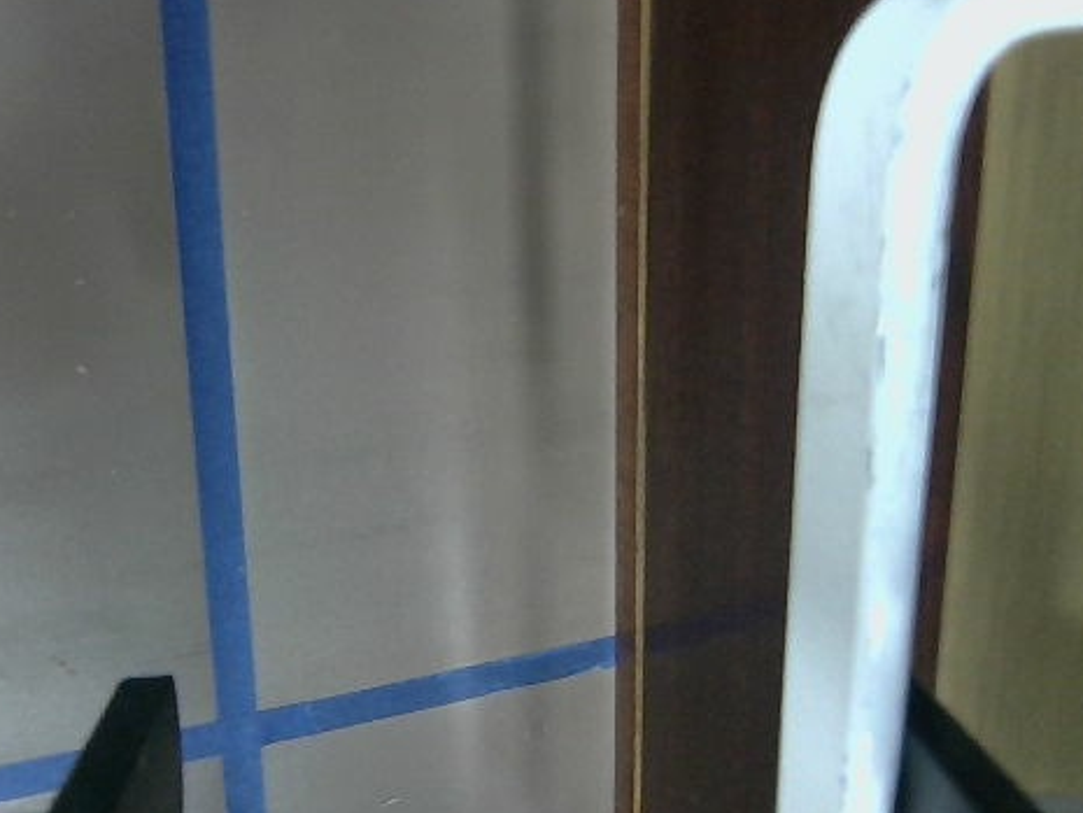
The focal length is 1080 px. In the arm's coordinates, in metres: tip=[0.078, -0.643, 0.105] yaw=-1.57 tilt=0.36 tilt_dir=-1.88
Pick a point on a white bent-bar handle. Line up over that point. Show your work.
White bent-bar handle: pixel (862, 441)
Where the gripper would land: (315, 454)
Error right in the picture: about 0.034 m
Error up in the picture: about 0.046 m
Picture right, in the arm's axes = (cos(yaw), sin(yaw)) = (cos(-1.57), sin(-1.57)) = (0.001, -1.000)
Picture up, in the arm's axes = (-sin(yaw), cos(yaw)) = (1.000, 0.001)
Move = error right * picture right + error up * picture up = 0.034 * (0.001, -1.000) + 0.046 * (1.000, 0.001) = (0.046, -0.034) m
Goal = tip + move = (0.078, -0.643) + (0.046, -0.034) = (0.124, -0.677) m
Distance to move = sqrt(0.046^2 + (-0.034)^2) = 0.057 m
Already lined up (within 0.02 m)? 0.057 >= 0.02, so no
